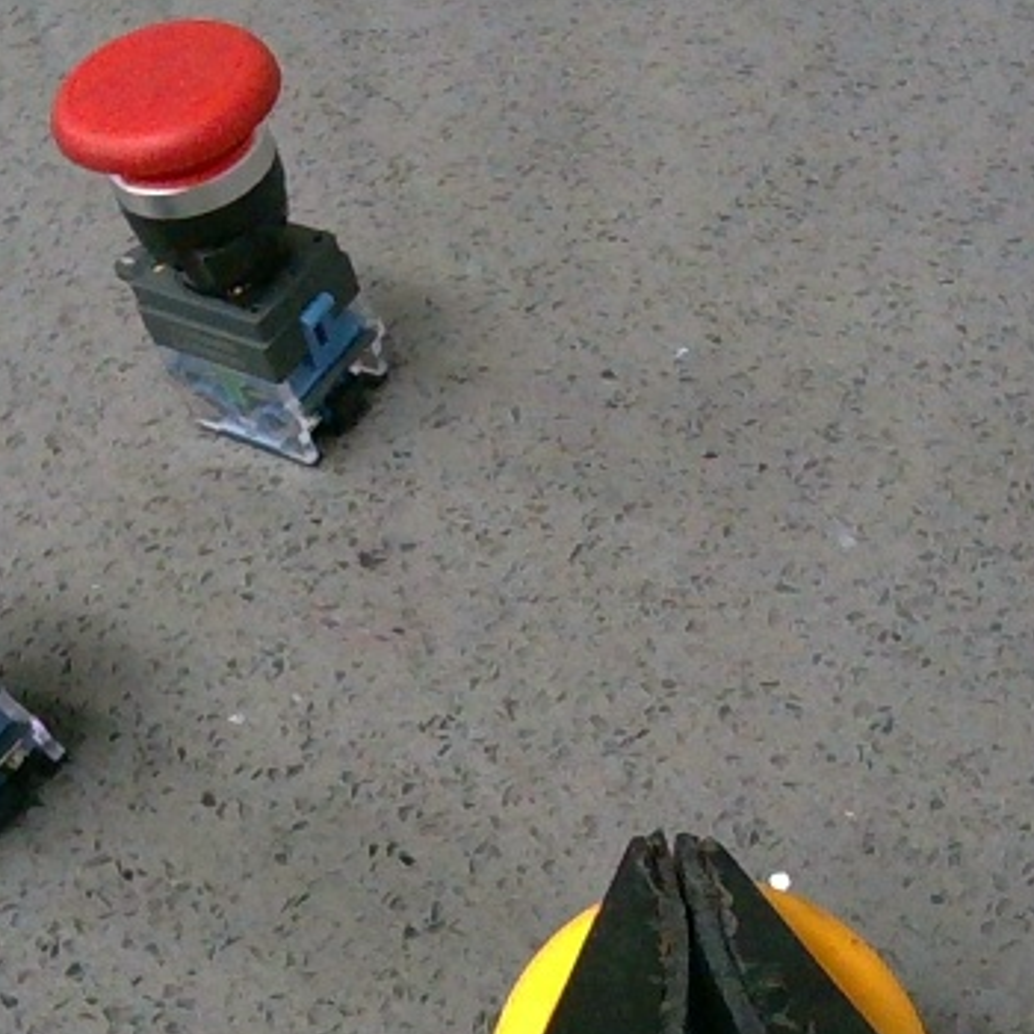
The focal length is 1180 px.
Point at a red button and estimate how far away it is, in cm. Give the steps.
Pixel: (169, 101)
Opposite edges: (54, 103), (273, 103)
Size in the image = 273 - 54 = 219 px
True size ≈ 3.7 cm
Depth = focal length × true size / size in the image = 1180 × 3.7 / 219 = 19.9 cm
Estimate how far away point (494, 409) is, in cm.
25.2
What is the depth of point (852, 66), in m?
0.305
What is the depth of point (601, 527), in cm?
23.2
